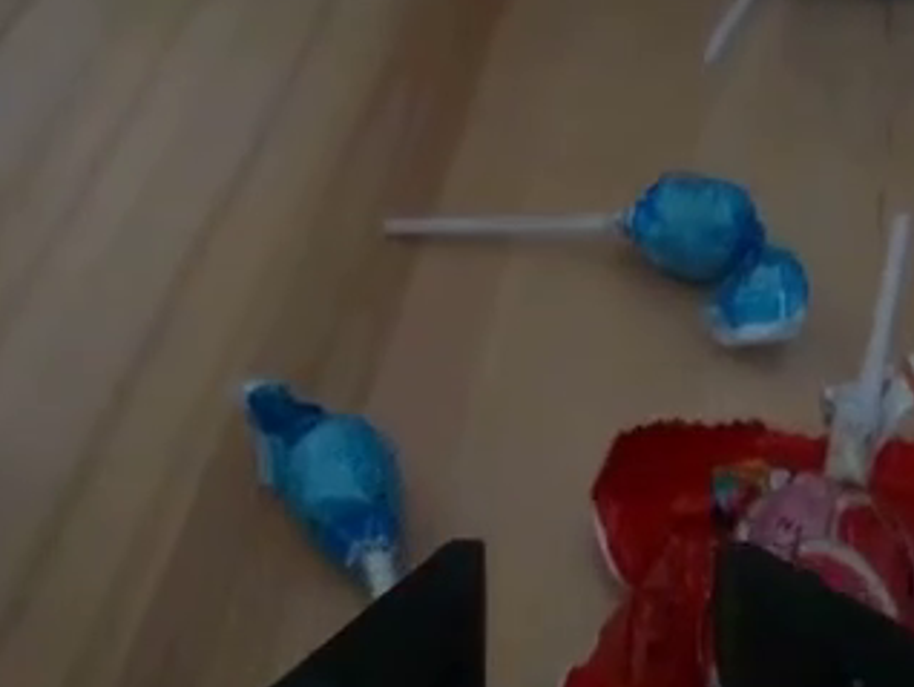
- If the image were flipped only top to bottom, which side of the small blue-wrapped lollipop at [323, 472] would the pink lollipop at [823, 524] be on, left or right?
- Right
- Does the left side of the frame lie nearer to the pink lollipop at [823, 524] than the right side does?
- No
